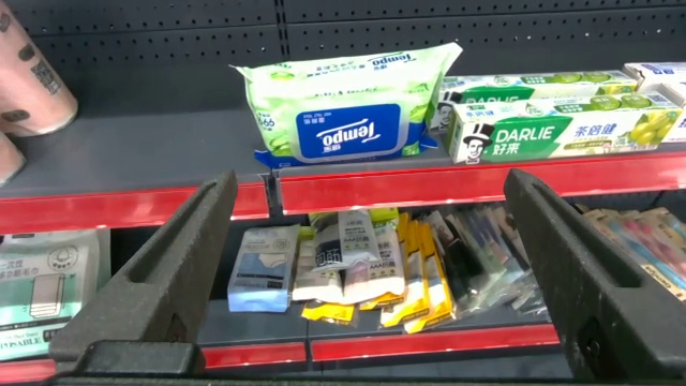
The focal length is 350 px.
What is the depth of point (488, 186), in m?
0.396
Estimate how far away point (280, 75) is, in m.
0.314
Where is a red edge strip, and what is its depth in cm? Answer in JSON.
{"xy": [527, 336], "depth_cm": 87.7}
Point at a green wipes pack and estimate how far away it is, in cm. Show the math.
Pixel: (341, 107)
Edge pixels: (256, 119), (437, 98)
Span in the image = sqrt((437 - 256)**2 + (119 - 98)**2) = 182 px
Real span ~ 17.7 cm
Distance = focal length * real span / span in the image = 350 * 17.7 / 182 = 34.0 cm
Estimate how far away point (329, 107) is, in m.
0.320
